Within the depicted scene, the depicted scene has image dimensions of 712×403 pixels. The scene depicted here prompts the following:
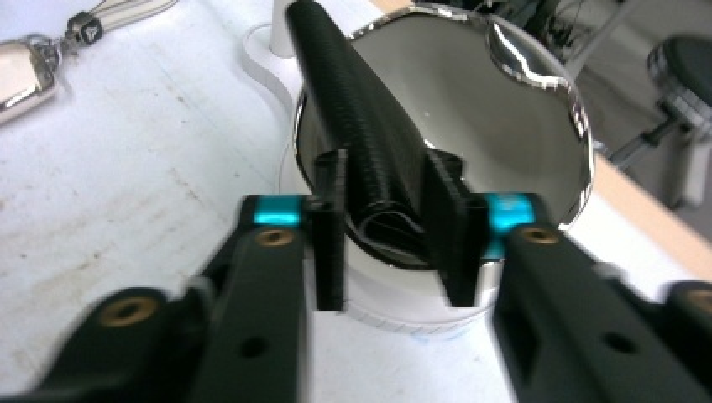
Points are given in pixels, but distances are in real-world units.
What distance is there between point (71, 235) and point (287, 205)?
0.524 feet

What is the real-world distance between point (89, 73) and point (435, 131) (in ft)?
0.732

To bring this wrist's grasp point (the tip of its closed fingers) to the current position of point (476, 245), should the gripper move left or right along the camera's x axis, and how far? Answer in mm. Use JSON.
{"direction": "right", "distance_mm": 18}

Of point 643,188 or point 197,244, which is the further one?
point 643,188

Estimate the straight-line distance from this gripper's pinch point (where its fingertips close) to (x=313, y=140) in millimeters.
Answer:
66

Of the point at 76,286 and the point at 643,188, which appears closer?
the point at 76,286

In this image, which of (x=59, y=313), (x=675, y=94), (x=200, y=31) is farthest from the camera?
(x=675, y=94)

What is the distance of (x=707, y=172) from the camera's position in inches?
53.42

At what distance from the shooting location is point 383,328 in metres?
0.195

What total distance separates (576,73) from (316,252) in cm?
174.3

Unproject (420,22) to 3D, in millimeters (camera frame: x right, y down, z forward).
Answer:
(31, -85, 174)

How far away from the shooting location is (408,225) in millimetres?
99

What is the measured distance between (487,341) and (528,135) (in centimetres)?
11.7

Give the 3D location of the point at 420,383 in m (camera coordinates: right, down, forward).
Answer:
(0.034, 0.094, 0.188)

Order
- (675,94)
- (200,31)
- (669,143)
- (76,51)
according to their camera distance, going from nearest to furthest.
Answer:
(76,51)
(200,31)
(675,94)
(669,143)

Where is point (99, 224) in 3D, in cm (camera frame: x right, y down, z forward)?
(-13.3, 1.2, 18.9)

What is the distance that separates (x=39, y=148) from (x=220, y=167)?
0.096 meters

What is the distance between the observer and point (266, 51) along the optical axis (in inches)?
10.34

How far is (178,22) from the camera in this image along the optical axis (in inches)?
10.81

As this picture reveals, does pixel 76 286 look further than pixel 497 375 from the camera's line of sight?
No

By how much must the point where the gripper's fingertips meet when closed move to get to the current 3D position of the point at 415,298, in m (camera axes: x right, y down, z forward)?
(0.023, 0.046, 0.084)

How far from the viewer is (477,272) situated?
85 mm

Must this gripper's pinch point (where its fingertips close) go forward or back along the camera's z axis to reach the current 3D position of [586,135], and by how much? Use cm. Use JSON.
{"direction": "forward", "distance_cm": 3.6}

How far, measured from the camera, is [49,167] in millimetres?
197

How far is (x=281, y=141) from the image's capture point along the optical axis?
0.242 metres

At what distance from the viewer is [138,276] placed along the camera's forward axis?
181 millimetres

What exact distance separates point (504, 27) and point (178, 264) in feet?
0.629
